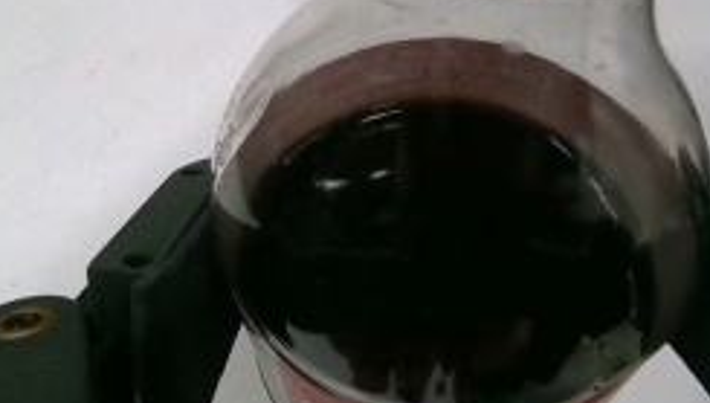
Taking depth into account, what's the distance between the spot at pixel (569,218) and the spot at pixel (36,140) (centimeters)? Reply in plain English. The spot at pixel (36,140) lies at a distance from the spot at pixel (569,218) of about 23.9 cm.
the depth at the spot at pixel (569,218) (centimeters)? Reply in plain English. The spot at pixel (569,218) sits 6.6 cm from the camera.
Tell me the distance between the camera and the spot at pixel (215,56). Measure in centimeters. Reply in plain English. Relative to the camera, the spot at pixel (215,56) sits at a depth of 27.9 cm.
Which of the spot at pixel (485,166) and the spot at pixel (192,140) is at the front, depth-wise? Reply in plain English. Measured from the camera, the closer of the spot at pixel (485,166) and the spot at pixel (192,140) is the spot at pixel (485,166).
